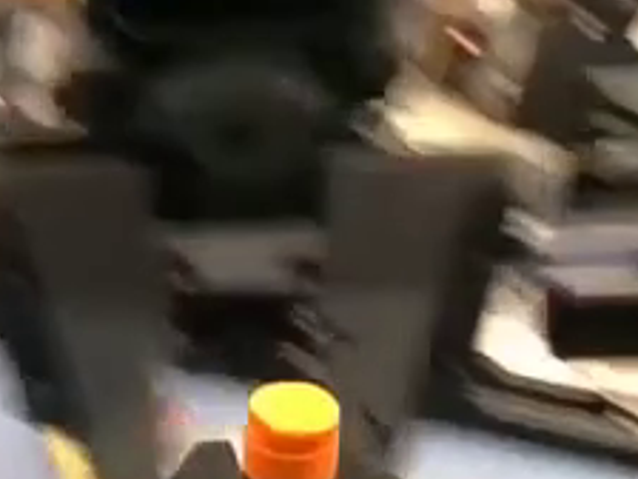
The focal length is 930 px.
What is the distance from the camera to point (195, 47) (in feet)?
0.54

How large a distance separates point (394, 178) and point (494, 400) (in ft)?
1.64

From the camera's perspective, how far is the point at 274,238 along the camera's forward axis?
0.546ft

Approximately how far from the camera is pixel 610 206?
0.576ft

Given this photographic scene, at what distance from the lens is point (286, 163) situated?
0.17 metres

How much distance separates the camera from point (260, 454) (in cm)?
8.5

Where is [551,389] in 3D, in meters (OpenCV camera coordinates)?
(0.157, 0.105, 0.663)

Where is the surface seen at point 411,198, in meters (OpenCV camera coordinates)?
(0.013, -0.006, 0.147)

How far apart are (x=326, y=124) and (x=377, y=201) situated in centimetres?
2.5

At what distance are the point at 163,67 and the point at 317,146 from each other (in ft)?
0.10

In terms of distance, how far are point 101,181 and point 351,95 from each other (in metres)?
0.05

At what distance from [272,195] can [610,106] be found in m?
0.06

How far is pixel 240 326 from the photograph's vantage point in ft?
0.58

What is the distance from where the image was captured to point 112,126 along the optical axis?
161mm

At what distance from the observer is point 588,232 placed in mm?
173

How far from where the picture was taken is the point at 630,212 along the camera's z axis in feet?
0.58

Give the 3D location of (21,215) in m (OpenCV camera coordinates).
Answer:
(-0.047, -0.004, 0.142)
